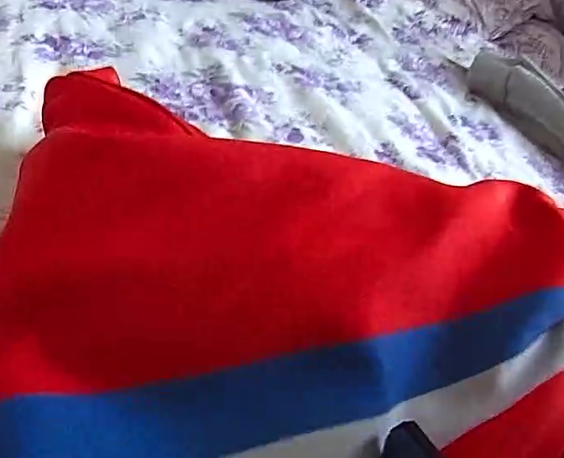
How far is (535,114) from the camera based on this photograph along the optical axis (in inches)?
17.49

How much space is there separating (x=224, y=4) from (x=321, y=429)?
0.40 m

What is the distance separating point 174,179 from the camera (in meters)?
0.12

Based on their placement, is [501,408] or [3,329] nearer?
[3,329]

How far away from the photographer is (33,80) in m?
0.24

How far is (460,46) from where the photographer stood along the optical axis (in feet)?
2.05

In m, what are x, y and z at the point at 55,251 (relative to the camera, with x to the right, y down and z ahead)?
(-0.051, 0.005, 0.109)

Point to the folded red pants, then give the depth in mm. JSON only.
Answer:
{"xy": [257, 389], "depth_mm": 103}

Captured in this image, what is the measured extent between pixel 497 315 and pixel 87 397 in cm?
10.8

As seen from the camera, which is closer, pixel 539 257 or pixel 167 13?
pixel 539 257

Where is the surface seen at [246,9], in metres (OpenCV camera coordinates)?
(-0.023, -0.192, 0.423)

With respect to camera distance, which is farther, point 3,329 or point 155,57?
point 155,57

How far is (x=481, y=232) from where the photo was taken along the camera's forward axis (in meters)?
0.15

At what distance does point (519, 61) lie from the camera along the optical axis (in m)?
0.48

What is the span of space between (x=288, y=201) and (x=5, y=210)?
10.8cm

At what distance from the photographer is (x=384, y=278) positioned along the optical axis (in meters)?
0.13

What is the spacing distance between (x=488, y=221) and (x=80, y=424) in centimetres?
12.7

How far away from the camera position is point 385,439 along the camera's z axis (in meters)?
0.11
